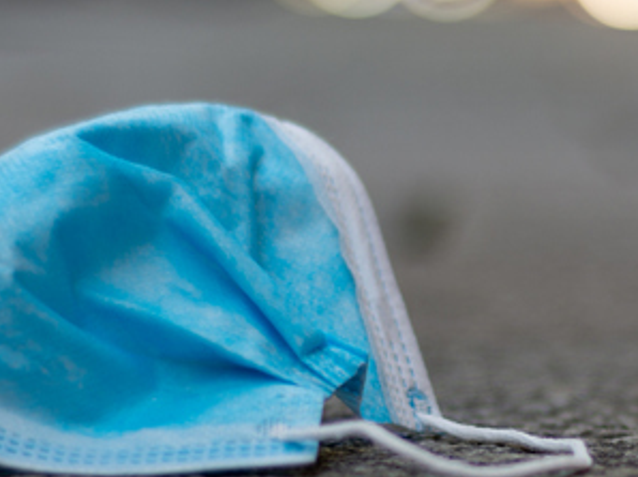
[request] For the log: distance between the mask outer layer located at (131, 304) and the white elastic ear loop located at (459, 431), in cm?
[reply] 9.4
